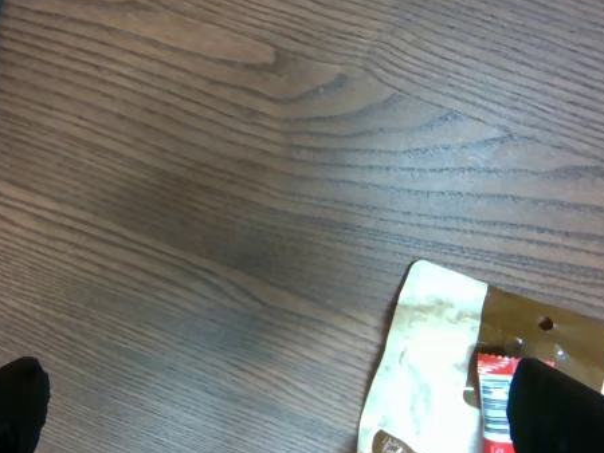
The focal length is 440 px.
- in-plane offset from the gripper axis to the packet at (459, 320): right by 10.5 cm, then down by 8.0 cm
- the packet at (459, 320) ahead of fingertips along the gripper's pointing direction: 12.4 cm
